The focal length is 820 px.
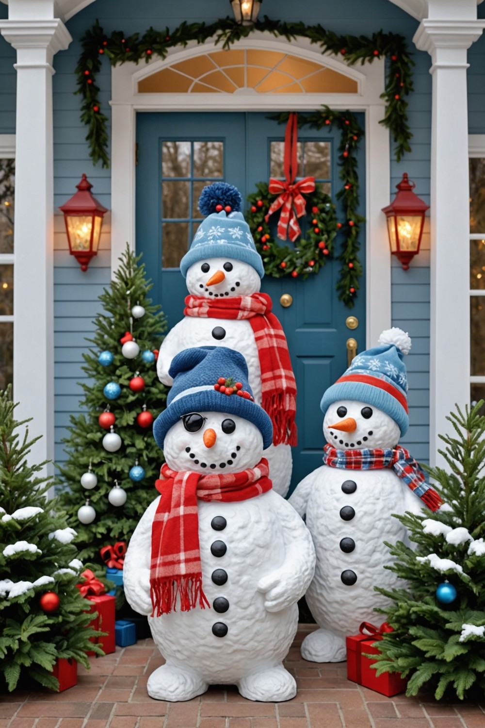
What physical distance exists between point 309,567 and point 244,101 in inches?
123

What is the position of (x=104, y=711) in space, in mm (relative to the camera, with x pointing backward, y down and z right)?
(-3348, 1416, -563)

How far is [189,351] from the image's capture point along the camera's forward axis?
3.69 metres

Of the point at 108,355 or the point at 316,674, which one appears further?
the point at 108,355

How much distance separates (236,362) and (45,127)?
6.96 feet

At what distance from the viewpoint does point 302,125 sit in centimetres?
533

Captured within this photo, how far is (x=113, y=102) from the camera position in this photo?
5250 millimetres

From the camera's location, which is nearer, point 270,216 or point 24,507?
point 24,507

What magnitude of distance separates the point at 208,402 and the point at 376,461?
0.96 m

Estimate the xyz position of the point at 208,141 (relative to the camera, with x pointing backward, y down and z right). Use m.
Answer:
(-5.37, -1.45, -0.22)

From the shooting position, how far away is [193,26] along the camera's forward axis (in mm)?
5180

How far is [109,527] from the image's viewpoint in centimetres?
451

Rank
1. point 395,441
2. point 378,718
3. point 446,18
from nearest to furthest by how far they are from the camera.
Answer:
1. point 378,718
2. point 395,441
3. point 446,18

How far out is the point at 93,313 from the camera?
17.4 feet

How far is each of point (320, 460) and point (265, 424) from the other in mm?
1814

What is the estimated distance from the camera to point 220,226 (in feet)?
14.8

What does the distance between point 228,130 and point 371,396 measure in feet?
7.68

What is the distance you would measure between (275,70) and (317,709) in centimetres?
384

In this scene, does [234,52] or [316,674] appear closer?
[316,674]

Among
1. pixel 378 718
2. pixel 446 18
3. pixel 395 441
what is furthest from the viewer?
pixel 446 18

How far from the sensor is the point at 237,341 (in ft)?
14.6

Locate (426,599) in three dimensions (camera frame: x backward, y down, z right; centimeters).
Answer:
(-342, 98, 77)

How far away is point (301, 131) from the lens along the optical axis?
5.34 metres
